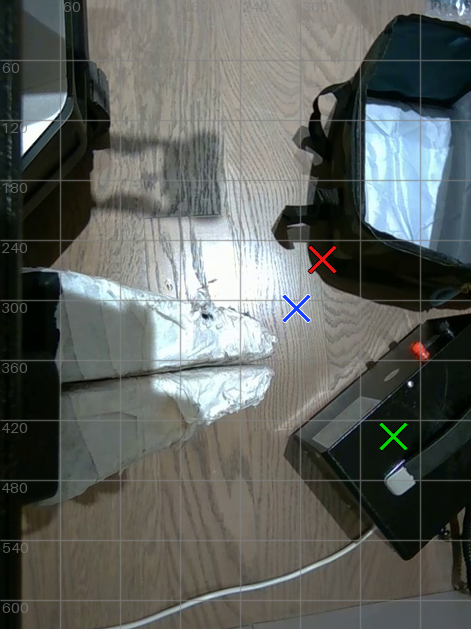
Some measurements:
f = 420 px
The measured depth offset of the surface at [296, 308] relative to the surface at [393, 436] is 149 millimetres.
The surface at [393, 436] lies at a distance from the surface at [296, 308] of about 234 millimetres.
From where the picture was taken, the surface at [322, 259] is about 657 millimetres away.
